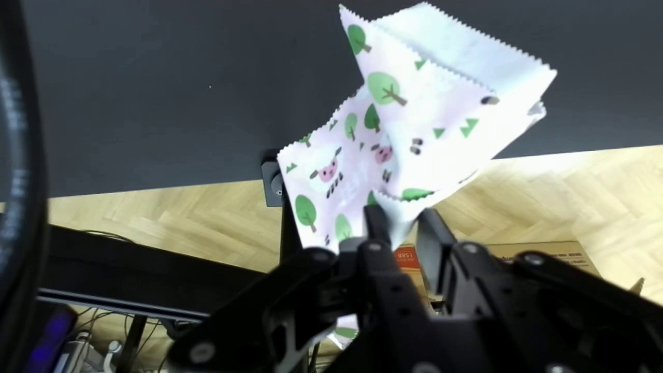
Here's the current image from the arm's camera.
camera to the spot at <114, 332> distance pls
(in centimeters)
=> 222.2 cm.
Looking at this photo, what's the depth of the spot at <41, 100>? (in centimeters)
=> 37.1 cm.
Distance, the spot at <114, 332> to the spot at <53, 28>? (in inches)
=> 93.4 in.
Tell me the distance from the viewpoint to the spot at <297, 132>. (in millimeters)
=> 417 mm.
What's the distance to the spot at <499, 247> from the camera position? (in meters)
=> 1.892 m.
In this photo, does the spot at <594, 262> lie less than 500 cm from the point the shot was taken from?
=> Yes.
